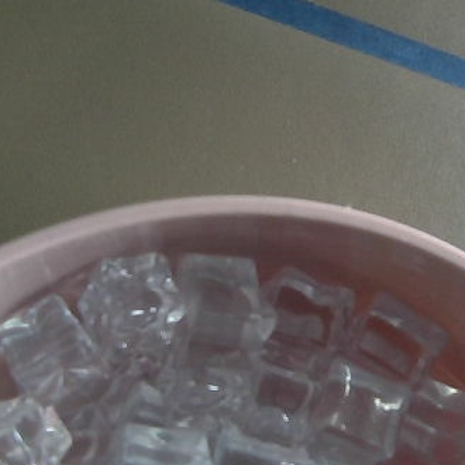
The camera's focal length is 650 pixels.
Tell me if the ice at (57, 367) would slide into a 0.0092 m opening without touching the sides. No
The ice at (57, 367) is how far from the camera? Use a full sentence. The distance from the camera to the ice at (57, 367) is 16.2 cm.
